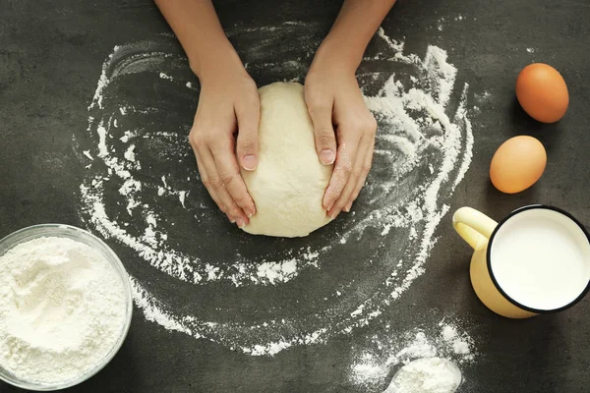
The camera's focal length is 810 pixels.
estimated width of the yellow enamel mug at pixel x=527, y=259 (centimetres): 12.7
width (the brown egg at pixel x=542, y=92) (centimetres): 4.8
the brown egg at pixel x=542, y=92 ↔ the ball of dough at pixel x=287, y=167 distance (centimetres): 25.7
